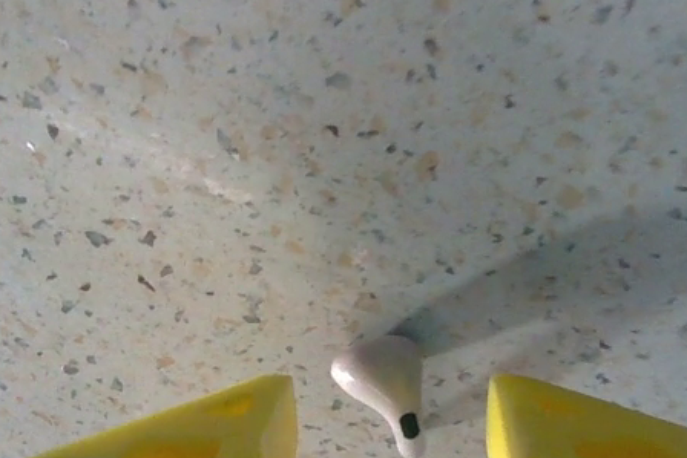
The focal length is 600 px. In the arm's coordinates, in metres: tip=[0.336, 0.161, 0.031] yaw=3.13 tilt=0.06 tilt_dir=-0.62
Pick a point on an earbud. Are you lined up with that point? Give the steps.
Earbud: at (381, 372)
Where the gripper would land: (394, 321)
Gap right in the picture ≈ -0.002 m
Gap up in the picture ≈ -0.006 m
Picture right, in the arm's axes = (cos(yaw), sin(yaw)) = (cos(3.13), sin(3.13)) = (-1.000, 0.012)
Picture up, in the arm's axes = (-sin(yaw), cos(yaw)) = (-0.012, -1.000)
Move = gap right * picture right + gap up * picture up = -0.002 * (-1.000, 0.012) + (-0.006) * (-0.012, -1.000) = (0.002, 0.006) m
Goal = tip + move = (0.336, 0.161) + (0.002, 0.006) = (0.338, 0.167) m
Length of the move = sqrt(0.002^2 + 0.006^2) = 0.006 m
Lined up (within 0.02 m)? 0.006 < 0.02, so yes
